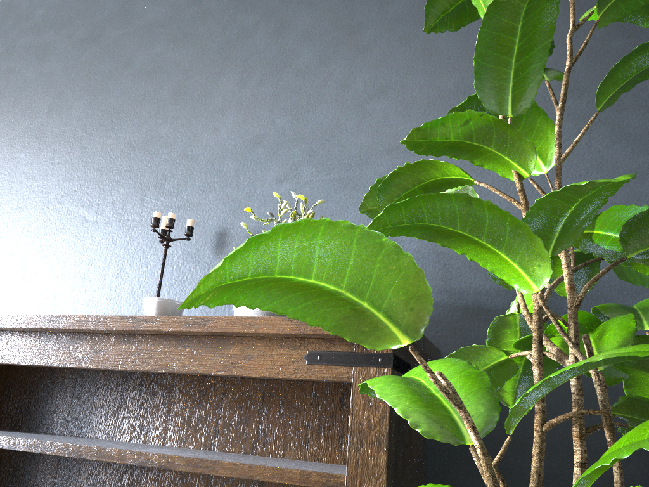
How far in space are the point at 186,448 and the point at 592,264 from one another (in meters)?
1.27

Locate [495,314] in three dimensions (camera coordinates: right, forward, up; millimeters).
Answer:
(479, 1576, -175)

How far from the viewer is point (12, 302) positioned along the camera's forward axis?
2241 mm

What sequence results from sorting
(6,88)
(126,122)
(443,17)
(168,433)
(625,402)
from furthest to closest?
(6,88) > (126,122) > (168,433) > (443,17) > (625,402)

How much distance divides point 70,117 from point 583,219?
2314 millimetres

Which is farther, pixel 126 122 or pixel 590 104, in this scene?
pixel 126 122

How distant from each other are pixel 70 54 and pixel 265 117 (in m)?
1.17

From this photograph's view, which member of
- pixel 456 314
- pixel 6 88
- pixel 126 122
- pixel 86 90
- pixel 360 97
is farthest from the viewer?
pixel 6 88

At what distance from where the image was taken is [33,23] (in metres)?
2.79

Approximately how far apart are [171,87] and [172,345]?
130cm

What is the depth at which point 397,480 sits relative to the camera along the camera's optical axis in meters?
1.22

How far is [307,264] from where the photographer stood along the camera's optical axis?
514 mm

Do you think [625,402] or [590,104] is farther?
[590,104]

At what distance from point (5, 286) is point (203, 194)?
942mm

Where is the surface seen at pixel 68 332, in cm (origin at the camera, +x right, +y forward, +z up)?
(-70, 154, -22)

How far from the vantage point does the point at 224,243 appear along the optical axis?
1.97 metres

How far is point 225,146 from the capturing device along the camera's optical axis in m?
2.11

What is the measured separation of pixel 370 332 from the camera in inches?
23.9

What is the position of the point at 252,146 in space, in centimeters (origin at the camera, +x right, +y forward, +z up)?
(-26, 206, 39)

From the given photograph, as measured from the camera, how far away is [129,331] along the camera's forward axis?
143cm

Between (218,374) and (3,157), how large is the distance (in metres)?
1.85

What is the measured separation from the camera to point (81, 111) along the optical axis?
8.06 ft

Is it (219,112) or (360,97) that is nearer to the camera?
(360,97)
